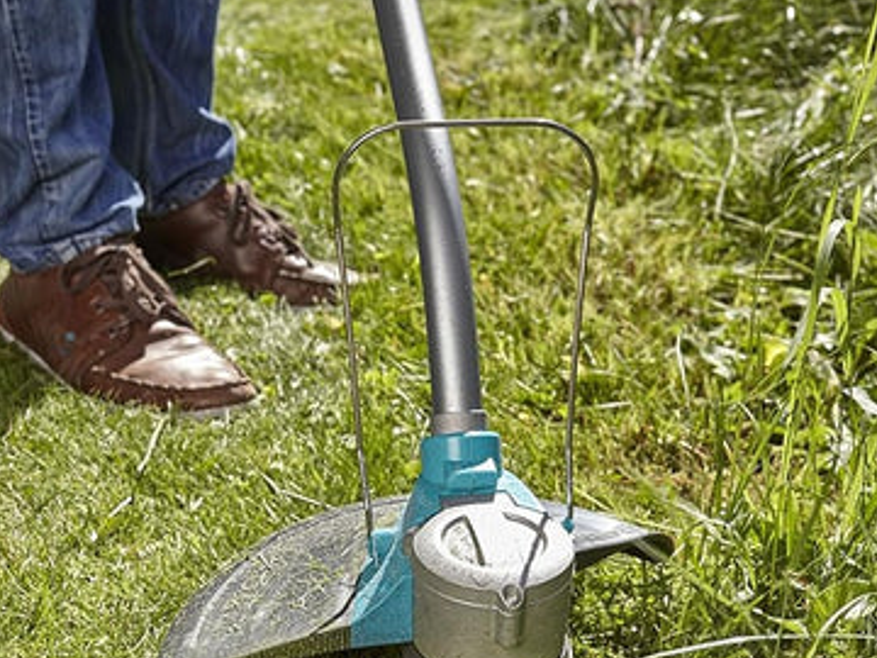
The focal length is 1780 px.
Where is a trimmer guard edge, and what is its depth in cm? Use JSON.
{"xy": [313, 595], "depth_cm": 114.4}
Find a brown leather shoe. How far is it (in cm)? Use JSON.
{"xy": [118, 335], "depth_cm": 150.9}
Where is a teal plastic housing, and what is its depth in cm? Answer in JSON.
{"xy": [427, 498], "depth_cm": 107.9}
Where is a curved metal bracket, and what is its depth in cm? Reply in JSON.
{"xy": [344, 279], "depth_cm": 102.4}
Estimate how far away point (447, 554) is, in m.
1.016
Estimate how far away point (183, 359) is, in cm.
150.3
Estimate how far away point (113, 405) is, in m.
1.500
